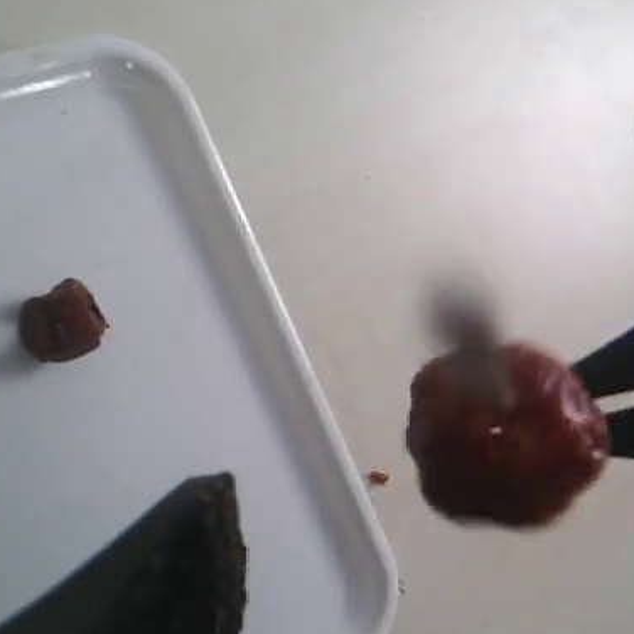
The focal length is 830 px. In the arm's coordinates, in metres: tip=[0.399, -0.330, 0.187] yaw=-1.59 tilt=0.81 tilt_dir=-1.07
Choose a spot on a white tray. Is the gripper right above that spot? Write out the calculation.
White tray: pixel (95, 182)
Going straight down, the gripper lands at: (17, 408)
Offset right in the picture ≈ 0.026 m
Offset up in the picture ≈ 0.076 m
Picture right, in the arm's axes = (cos(yaw), sin(yaw)) = (cos(-1.59), sin(-1.59)) = (-0.019, -1.000)
Picture up, in the arm's axes = (-sin(yaw), cos(yaw)) = (1.000, -0.019)
Move = offset right × picture right + offset up × picture up = 0.026 × (-0.019, -1.000) + 0.076 × (1.000, -0.019) = (0.076, -0.027) m
Goal = tip + move = (0.399, -0.330) + (0.076, -0.027) = (0.475, -0.357) m
Length of the move = √(0.076² + (-0.027)²) = 0.081 m
Lined up (within 0.02 m)? 0.081 ≥ 0.02, so no
